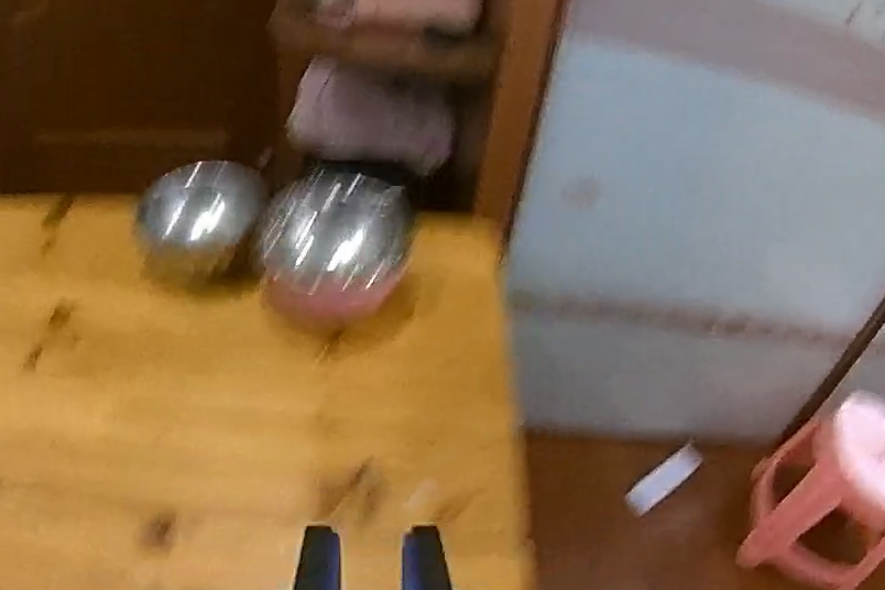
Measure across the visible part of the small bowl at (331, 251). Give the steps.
Physical span ~ 12.0 cm
Edge pixels: (260, 233), (405, 267)
Span in the image = sqrt((405 - 260)**2 + (267 - 233)**2) = 149 px
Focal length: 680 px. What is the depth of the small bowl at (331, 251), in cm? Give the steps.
Depth = focal length * physical span / span in the image = 680 * 12.0 / 149 = 54.8 cm
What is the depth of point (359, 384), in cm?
50.9
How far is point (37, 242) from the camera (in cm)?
59.6
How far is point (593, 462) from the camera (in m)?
1.275
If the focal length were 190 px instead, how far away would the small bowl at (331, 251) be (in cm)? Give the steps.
Depth = focal length * physical span / span in the image = 190 * 12.0 / 149 = 15.3 cm
